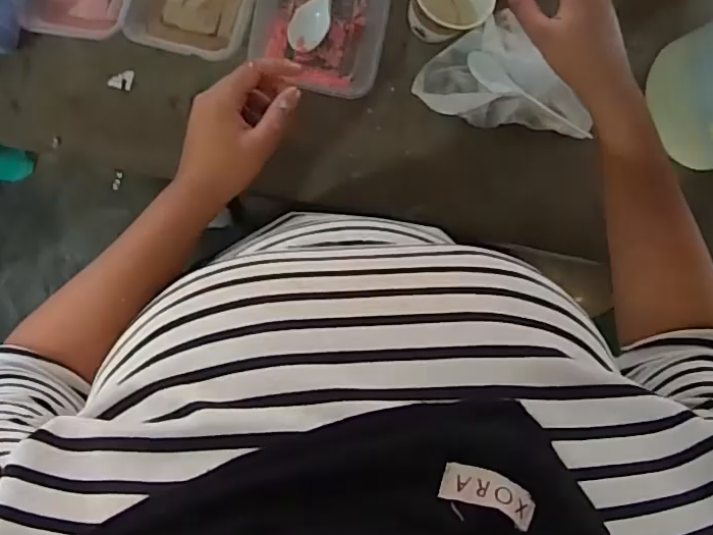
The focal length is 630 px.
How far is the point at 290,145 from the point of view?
0.595 metres

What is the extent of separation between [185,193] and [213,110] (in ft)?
0.228

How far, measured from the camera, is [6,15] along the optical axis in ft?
1.637

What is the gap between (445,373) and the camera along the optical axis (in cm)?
25.2

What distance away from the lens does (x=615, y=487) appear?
219 mm

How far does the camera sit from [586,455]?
23.0 cm

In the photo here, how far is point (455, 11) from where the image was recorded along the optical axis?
23.52 inches

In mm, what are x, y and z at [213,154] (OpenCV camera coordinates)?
(-109, -87, 468)

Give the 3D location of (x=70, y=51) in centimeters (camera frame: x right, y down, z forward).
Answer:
(-27.9, -21.5, 55.0)

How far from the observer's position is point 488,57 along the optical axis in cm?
59.9

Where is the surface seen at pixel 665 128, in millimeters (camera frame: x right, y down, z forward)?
(355, -135, 628)

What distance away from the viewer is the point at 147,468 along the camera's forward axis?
0.216m

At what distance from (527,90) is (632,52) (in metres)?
0.195

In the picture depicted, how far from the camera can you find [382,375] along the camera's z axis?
24.9 cm

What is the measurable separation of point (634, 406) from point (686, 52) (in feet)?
1.620
